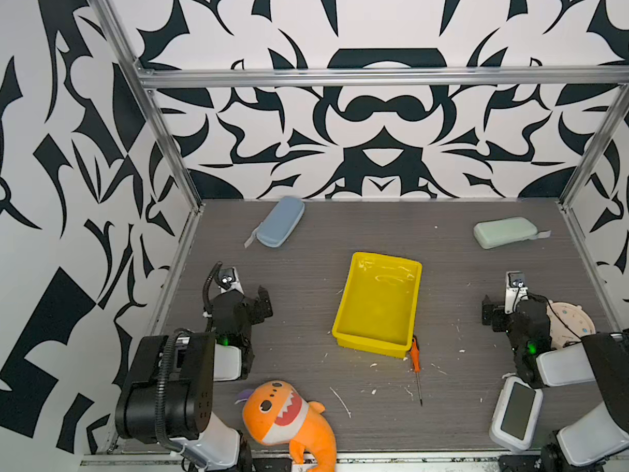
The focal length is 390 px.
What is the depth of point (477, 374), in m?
0.89
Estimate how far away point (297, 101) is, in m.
1.02
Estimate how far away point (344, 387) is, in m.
0.87
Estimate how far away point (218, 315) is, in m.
0.72
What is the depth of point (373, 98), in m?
1.02
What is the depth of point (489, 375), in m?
0.88
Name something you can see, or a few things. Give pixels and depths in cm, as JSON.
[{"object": "blue zipper case", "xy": [276, 227], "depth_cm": 113.9}, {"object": "yellow plastic bin", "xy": [377, 314], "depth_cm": 97.9}, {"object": "orange shark plush toy", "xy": [275, 414], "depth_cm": 74.6}]
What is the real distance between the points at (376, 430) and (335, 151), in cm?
74.3
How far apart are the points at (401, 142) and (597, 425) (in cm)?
81.3
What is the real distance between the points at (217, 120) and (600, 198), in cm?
108.4
